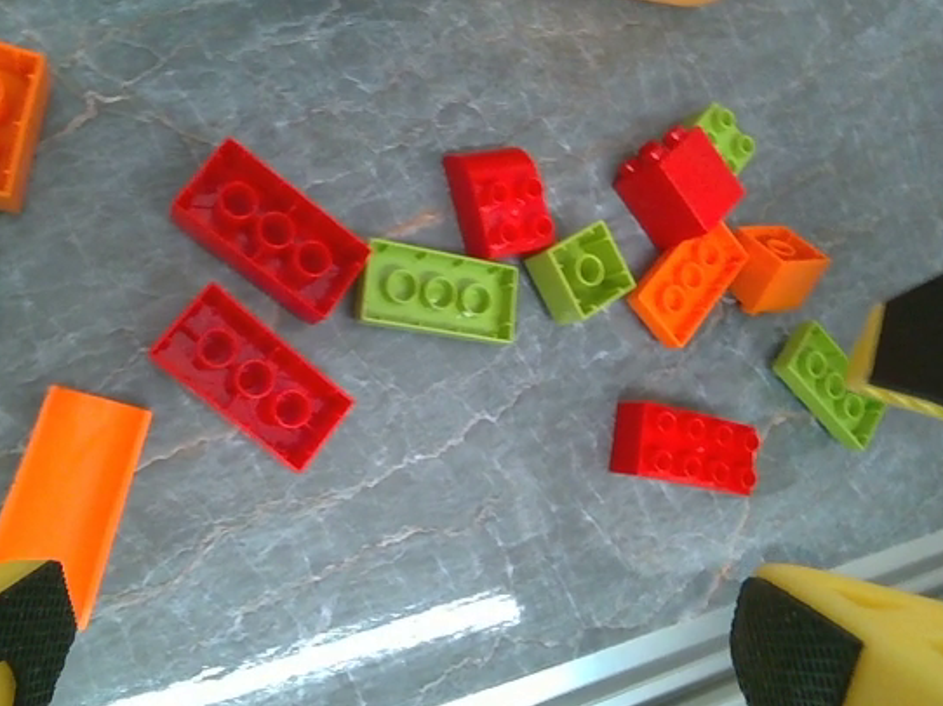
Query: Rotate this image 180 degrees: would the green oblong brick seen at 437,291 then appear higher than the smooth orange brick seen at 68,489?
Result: no
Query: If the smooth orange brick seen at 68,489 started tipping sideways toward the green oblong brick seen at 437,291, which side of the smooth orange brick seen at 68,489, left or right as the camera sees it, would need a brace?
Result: right
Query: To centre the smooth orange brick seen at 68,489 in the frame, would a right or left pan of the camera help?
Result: left
